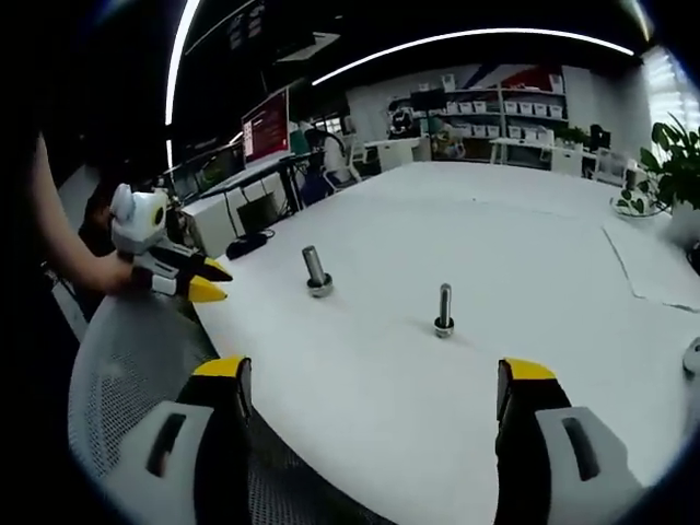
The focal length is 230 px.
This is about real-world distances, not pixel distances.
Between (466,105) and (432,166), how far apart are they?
15.409 ft

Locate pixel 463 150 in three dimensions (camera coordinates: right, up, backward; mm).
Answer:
(1998, 2282, -4046)

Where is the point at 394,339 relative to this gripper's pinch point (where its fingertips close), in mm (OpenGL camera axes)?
(18, -25, -100)

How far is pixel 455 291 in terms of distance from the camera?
0.268 m

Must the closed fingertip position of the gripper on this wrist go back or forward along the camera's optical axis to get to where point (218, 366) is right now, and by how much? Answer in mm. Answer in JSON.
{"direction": "back", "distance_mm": 45}

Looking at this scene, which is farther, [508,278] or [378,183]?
[378,183]

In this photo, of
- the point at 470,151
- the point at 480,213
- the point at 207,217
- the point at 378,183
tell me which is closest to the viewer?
the point at 480,213

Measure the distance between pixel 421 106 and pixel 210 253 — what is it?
3.923 m

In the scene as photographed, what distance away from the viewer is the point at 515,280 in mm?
257

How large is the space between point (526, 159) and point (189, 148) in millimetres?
7266

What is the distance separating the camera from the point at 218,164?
4.111 m

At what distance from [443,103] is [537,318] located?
4.111 m

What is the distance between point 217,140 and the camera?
4.129m

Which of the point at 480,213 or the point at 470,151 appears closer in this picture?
the point at 480,213

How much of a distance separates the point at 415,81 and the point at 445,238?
586.5 centimetres

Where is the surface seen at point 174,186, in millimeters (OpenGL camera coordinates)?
(-4302, 1694, -3662)

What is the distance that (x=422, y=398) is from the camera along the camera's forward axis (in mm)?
164

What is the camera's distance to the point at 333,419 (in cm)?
16.1

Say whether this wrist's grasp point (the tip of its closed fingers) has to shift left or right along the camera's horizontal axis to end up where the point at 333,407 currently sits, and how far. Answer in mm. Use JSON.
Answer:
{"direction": "left", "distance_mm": 40}

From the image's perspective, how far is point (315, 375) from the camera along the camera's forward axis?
0.203 m

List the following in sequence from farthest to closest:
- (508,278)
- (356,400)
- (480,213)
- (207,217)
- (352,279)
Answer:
1. (207,217)
2. (480,213)
3. (352,279)
4. (508,278)
5. (356,400)

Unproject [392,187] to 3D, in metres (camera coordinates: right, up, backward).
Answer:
(0.088, 0.247, -0.740)

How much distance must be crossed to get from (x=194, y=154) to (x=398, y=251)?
595.3cm

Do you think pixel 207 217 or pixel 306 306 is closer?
pixel 306 306

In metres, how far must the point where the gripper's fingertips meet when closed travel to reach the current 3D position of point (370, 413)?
0.079

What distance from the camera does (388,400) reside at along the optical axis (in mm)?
169

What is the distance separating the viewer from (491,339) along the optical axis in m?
0.197
